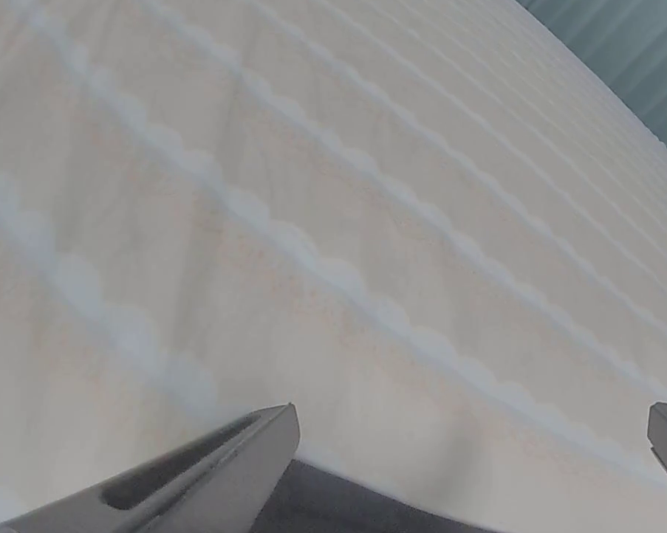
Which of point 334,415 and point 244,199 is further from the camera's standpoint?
point 244,199

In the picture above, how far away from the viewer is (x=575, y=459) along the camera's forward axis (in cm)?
17.9

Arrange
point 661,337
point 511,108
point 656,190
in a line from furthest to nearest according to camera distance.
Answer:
point 656,190, point 511,108, point 661,337

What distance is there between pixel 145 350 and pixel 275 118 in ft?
0.487

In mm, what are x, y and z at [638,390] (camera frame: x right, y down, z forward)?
(223, 105, 225)

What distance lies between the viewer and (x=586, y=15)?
891 mm

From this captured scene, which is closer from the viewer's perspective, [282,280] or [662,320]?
[282,280]

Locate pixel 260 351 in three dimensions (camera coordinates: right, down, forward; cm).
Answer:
(-3.0, 3.4, 16.2)

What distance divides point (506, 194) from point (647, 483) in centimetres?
24.5

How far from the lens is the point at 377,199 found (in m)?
0.227

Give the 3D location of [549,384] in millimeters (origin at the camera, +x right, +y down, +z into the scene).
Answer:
(124, 76, 201)

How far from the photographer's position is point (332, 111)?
0.828ft

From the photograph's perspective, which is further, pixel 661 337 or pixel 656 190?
pixel 656 190

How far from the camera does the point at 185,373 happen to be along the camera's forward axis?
14.7cm

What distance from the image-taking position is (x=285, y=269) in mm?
184

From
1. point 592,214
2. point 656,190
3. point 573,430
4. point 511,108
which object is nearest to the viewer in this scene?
point 573,430

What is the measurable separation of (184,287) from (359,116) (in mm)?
168

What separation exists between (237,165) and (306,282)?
0.237 ft

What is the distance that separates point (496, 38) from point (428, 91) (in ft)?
1.050

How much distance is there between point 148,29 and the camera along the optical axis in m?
0.225

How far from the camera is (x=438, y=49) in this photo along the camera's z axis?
0.376m

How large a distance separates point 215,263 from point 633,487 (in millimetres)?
276

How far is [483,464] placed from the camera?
165 mm
